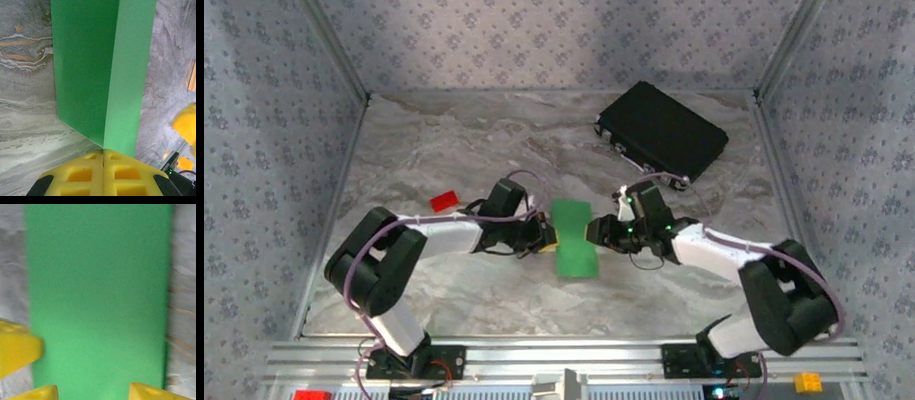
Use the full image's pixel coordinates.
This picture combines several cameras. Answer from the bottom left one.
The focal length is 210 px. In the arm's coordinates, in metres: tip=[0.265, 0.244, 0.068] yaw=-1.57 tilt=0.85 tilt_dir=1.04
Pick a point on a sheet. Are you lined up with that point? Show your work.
Sheet: pixel (96, 283)
Where the gripper would land if lowered vertically: (148, 368)
Gap right in the image ≈ -0.033 m
Gap up in the image ≈ 0.055 m
Image right, in the arm's axes = (cos(yaw), sin(yaw)) = (cos(-1.57), sin(-1.57)) = (0.001, -1.000)
Image up, in the arm's axes = (-sin(yaw), cos(yaw)) = (1.000, 0.001)
Move = gap right × image right + gap up × image up = -0.033 × (0.001, -1.000) + 0.055 × (1.000, 0.001) = (0.055, 0.033) m
Goal = tip + move = (0.265, 0.244) + (0.055, 0.033) = (0.320, 0.277) m
Distance to move = √(0.055² + 0.033²) = 0.064 m
Lined up (within 0.02 m)? 0.064 ≥ 0.02, so no
